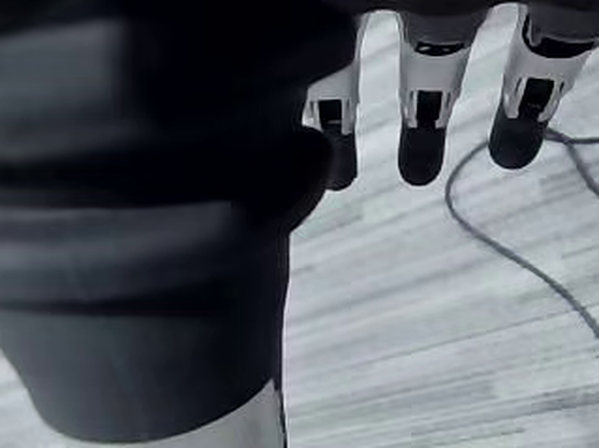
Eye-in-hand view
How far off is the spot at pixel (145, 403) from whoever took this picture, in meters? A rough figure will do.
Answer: 0.06
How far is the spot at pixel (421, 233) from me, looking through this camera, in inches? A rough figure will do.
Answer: 30
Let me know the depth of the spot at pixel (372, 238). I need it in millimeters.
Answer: 798
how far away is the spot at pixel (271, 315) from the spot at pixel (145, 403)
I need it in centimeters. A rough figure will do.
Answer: 2
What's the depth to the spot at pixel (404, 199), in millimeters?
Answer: 798
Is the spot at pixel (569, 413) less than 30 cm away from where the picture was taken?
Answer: nope
